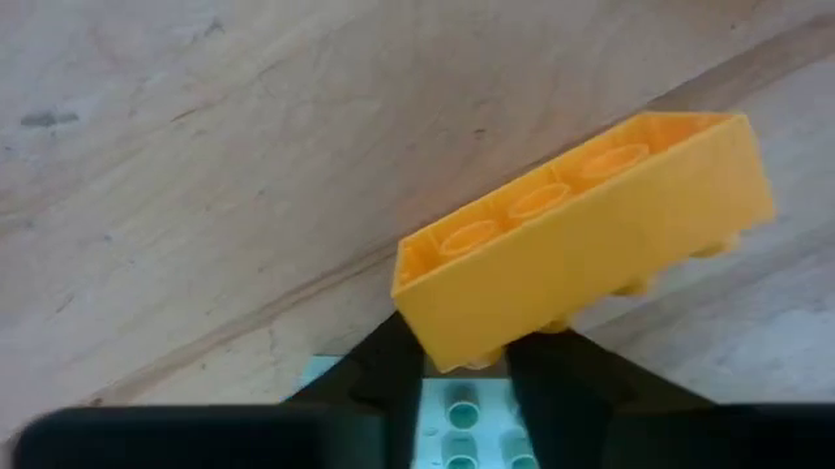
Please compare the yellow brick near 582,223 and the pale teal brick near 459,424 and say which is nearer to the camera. the yellow brick
